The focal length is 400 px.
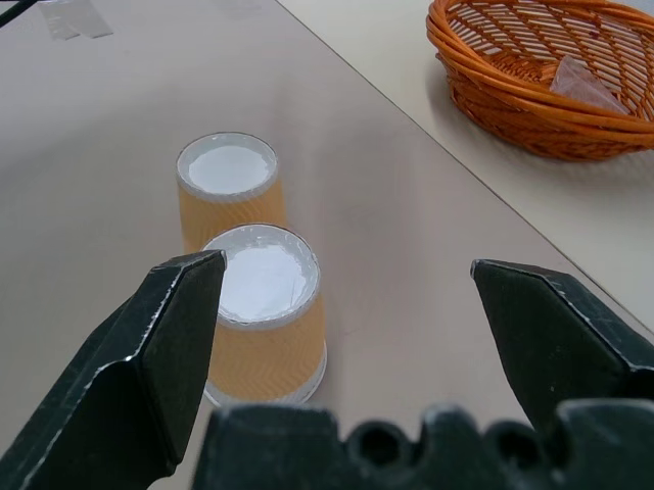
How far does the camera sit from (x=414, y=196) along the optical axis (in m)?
0.332

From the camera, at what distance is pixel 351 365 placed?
22.9 cm

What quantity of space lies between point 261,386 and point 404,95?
36.1 cm

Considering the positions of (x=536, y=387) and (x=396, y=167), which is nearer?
(x=536, y=387)

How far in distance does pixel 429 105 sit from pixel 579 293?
0.396 m

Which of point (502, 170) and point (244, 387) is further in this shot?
point (502, 170)

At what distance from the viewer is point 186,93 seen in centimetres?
41.2

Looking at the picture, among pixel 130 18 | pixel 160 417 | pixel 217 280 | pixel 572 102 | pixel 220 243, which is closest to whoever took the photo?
pixel 160 417

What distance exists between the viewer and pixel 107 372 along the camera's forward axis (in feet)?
0.184

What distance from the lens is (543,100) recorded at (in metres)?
0.297

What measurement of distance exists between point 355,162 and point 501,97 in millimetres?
127

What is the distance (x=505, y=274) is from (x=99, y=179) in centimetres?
32.0

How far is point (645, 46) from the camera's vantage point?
0.399 meters

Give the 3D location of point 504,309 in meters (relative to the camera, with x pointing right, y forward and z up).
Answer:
(0.041, 0.089, -0.015)

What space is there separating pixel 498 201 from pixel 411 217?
0.269 feet

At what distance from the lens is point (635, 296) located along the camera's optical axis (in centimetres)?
28.0

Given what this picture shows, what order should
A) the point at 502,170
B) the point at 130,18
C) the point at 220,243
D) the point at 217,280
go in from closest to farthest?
the point at 217,280 → the point at 220,243 → the point at 502,170 → the point at 130,18

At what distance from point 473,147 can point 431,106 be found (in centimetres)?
7.5

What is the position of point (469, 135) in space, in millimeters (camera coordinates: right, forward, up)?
(147, 395, 108)

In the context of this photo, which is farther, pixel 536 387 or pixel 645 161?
pixel 645 161

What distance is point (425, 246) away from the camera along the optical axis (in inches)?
11.63

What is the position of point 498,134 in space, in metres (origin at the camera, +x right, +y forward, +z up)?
(0.171, 0.384, 0.106)

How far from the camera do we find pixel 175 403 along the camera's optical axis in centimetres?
6.7
